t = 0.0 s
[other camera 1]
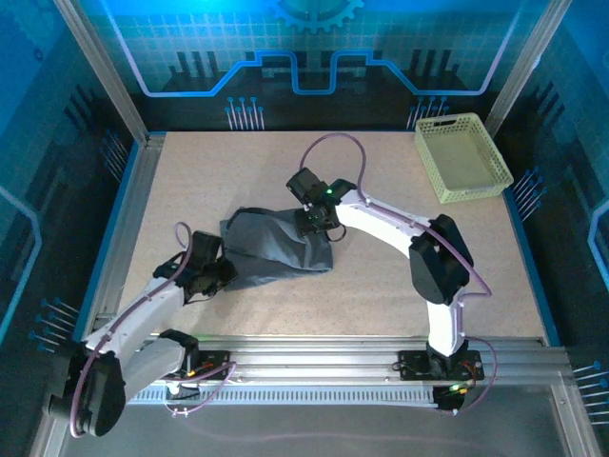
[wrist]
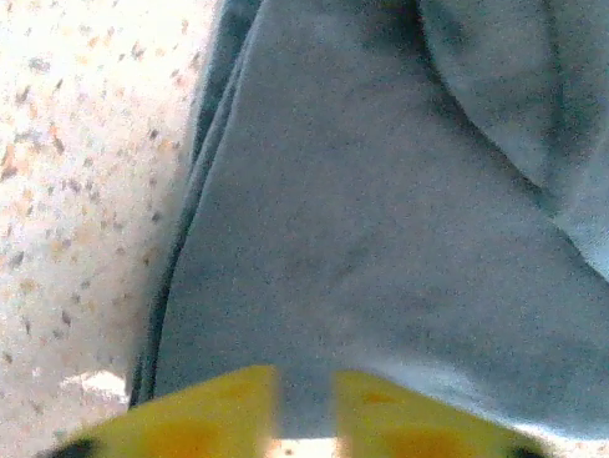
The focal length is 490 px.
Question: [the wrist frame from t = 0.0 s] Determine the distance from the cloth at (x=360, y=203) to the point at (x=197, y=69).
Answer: about 57 mm

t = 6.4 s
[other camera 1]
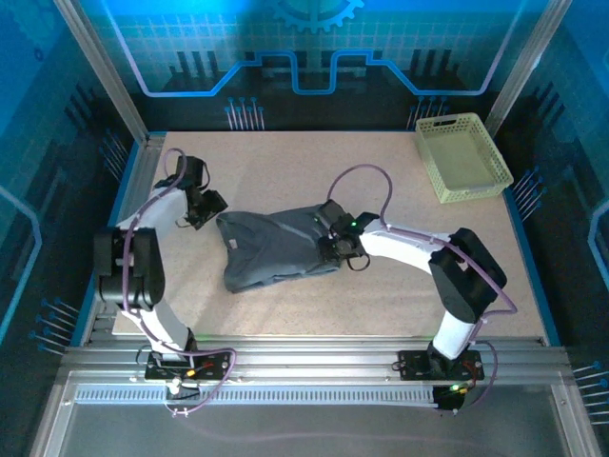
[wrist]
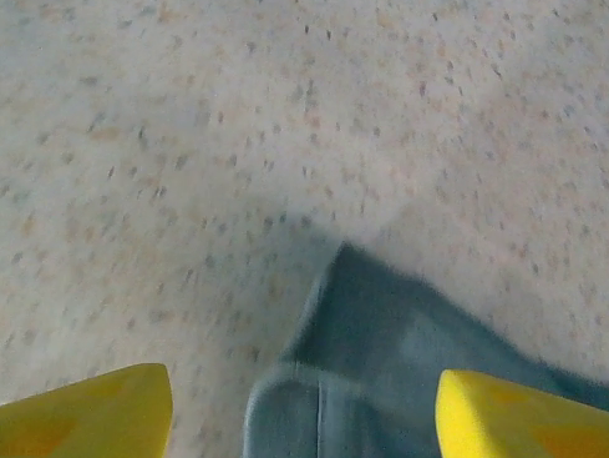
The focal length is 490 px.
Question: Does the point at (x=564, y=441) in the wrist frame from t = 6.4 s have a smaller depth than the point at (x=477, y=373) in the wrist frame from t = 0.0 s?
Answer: yep

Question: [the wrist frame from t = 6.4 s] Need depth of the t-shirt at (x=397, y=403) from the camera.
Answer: about 170 mm

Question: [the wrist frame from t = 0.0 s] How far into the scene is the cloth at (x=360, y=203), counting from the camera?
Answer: about 139 mm

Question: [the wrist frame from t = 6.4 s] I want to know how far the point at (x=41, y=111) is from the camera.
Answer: about 129 mm

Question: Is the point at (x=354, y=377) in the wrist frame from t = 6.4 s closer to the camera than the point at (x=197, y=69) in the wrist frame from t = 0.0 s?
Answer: nope

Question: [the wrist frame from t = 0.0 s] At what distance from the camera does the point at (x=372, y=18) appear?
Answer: about 126 mm

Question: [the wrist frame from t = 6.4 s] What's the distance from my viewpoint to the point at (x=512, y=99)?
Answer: about 169 mm

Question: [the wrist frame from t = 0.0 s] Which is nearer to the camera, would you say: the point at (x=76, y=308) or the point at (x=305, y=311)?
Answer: the point at (x=76, y=308)

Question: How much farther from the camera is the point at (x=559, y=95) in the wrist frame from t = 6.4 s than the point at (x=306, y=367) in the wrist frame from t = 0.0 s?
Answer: 36 mm

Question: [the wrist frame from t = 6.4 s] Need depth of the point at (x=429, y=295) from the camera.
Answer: about 174 mm

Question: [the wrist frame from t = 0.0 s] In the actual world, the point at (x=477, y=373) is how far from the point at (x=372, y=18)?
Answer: about 114 mm

